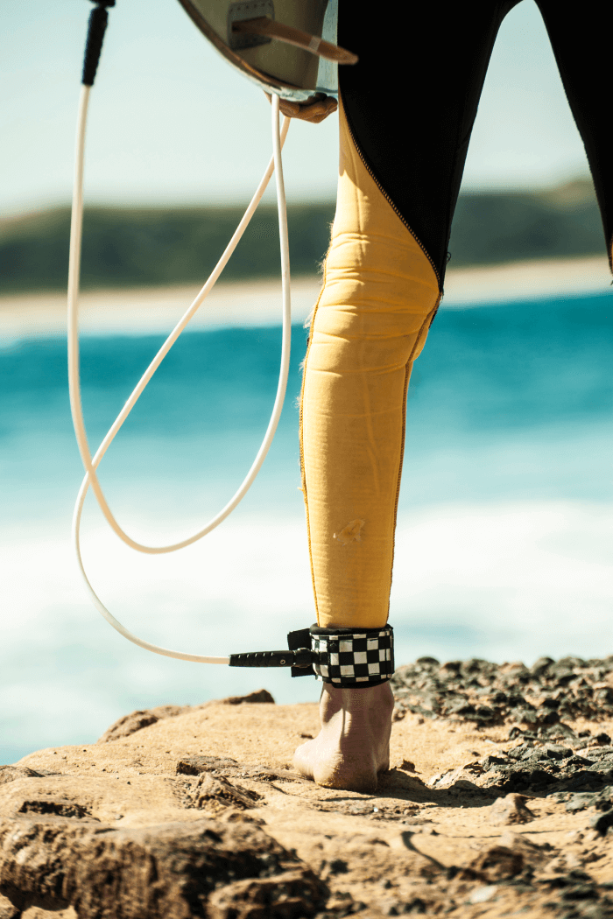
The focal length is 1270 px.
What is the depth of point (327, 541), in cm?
131.9
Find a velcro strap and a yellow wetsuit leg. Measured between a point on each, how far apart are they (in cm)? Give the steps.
Velcro strap: at (352, 655), depth ~ 130.1 cm
Yellow wetsuit leg: at (359, 393), depth ~ 130.1 cm
Difference across the image ~ 26.8 cm
Depth difference = 130.1 - 130.1 = 0.0 cm
Total distance = sqrt(difference across the image**2 + depth difference**2) = sqrt(26.8**2 + 0.0**2) = 26.8 cm
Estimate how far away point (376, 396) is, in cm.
130.5
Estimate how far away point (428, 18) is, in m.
1.281
